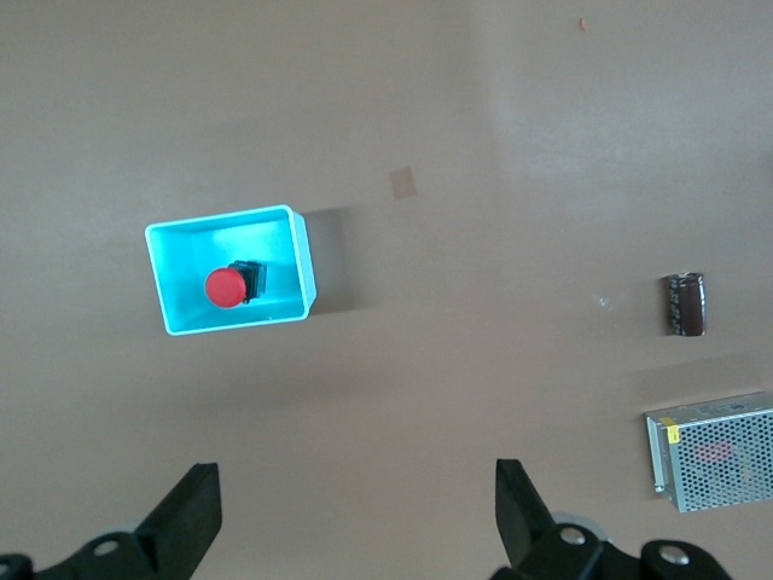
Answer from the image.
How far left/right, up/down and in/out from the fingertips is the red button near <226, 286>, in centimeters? left 14.3, up 4.6, forward 27.5
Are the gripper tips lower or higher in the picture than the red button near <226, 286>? lower
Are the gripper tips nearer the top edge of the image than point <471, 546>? yes
